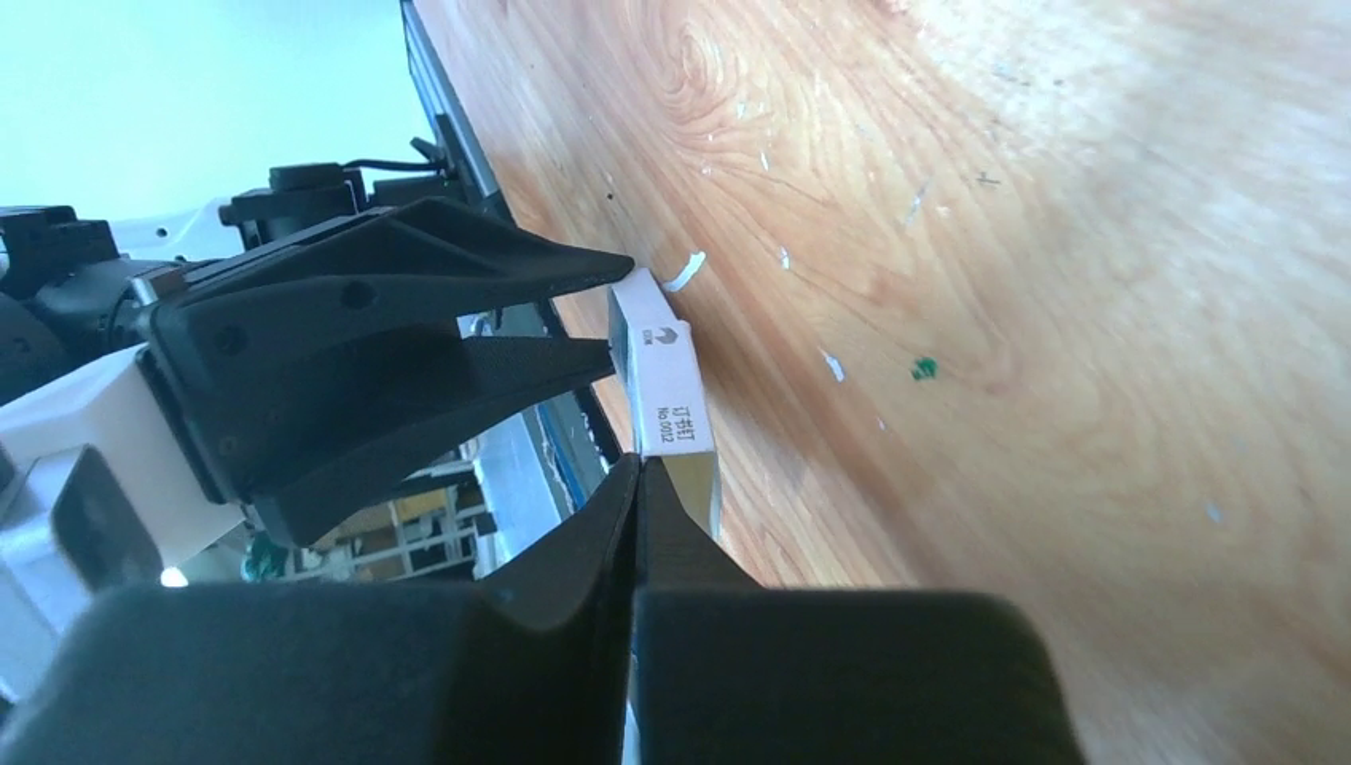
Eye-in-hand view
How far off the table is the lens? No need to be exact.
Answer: ~81 mm
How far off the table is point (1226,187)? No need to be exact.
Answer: ~0 mm
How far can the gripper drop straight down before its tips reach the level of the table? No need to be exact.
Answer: ~36 mm
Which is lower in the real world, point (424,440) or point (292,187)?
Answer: Point (424,440)
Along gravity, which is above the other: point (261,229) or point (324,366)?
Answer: Point (261,229)
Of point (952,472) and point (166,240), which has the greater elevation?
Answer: Point (166,240)
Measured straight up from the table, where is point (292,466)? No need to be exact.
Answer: ~112 mm
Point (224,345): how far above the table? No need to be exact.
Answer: ~119 mm
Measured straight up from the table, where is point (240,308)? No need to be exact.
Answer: ~113 mm
